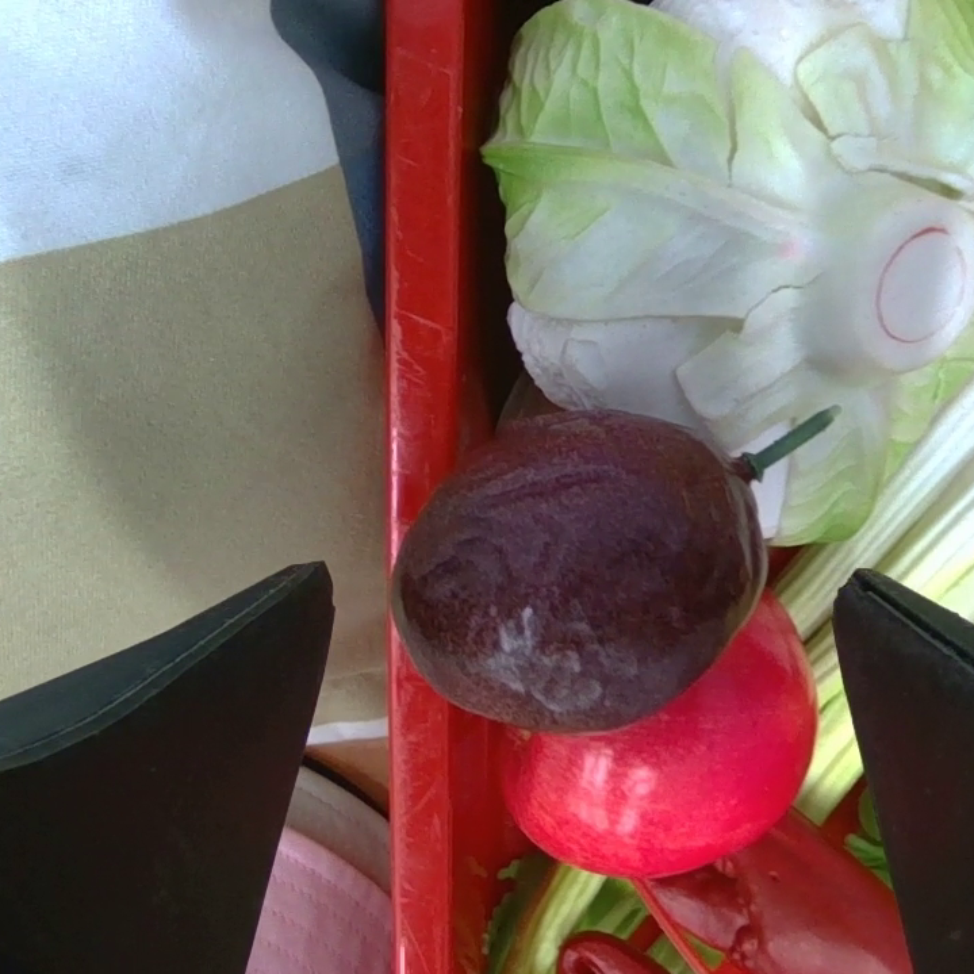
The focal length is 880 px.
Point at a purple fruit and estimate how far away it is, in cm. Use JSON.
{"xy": [579, 568], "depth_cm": 13.4}
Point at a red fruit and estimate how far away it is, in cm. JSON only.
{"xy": [671, 762], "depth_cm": 18.0}
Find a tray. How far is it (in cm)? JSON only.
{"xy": [417, 244], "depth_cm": 16.3}
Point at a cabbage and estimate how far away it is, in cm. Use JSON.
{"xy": [743, 184], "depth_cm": 15.2}
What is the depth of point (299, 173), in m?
0.145
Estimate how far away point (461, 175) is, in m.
0.162
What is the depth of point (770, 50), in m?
0.149
